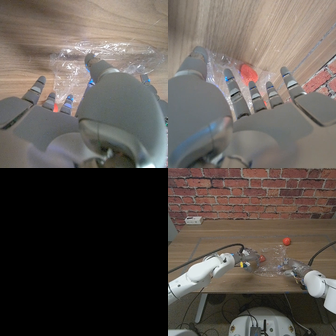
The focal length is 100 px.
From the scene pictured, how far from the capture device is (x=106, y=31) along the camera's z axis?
0.167 meters

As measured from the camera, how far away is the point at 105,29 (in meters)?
0.166

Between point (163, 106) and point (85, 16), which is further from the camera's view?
point (163, 106)

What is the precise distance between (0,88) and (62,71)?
189 millimetres

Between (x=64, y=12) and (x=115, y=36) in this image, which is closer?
(x=64, y=12)

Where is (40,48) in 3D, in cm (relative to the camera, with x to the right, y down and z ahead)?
(-7.6, -5.6, 17.3)

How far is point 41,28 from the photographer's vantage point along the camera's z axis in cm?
14.4

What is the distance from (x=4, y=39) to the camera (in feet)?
0.483

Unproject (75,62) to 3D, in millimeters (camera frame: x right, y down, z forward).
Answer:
(-19, -41, 216)

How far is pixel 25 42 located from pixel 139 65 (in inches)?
9.27

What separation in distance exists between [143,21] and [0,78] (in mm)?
300

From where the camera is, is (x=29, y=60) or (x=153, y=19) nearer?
(x=153, y=19)

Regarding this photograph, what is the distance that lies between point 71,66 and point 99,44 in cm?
7.1

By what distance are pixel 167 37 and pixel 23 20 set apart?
0.235m

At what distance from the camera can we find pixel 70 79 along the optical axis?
0.861ft

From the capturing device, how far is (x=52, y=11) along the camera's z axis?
5.07 inches

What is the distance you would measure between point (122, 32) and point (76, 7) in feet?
0.277

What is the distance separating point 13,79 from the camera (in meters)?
0.236

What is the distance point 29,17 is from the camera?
0.129m

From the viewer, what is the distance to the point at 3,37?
5.66 inches

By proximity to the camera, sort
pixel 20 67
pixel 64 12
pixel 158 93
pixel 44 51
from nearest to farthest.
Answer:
pixel 64 12
pixel 44 51
pixel 20 67
pixel 158 93

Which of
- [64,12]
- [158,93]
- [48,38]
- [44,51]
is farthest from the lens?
[158,93]

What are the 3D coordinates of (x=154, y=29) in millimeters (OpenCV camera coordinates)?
(110, -80, 181)
